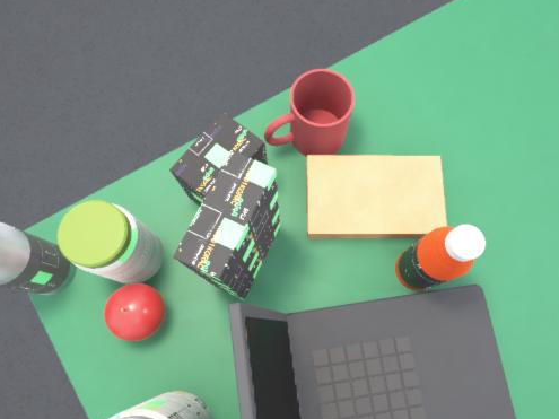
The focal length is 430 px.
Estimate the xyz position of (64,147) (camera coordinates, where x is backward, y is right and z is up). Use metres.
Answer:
(-1.396, -0.672, 0.193)

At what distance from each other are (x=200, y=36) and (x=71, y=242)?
1269 mm

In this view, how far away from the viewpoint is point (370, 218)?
49.6 centimetres

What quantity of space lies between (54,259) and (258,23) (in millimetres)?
1274

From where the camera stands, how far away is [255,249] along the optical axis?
1.376 ft

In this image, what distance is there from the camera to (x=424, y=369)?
458 mm

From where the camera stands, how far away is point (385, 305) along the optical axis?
0.480m

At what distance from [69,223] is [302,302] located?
0.842 ft

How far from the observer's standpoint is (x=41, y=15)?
1542 millimetres

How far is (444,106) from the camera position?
0.566 meters

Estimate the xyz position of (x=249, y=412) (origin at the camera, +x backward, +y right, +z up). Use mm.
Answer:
(-255, -18, -124)

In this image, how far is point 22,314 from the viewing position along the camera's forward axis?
4.086ft

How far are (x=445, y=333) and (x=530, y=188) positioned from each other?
22.4 centimetres

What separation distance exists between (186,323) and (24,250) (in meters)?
0.180

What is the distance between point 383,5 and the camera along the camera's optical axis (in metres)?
1.534

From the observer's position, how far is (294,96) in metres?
0.495

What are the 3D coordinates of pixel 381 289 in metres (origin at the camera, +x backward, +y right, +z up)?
(-0.497, 0.122, -0.096)

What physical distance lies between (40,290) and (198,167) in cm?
22.2
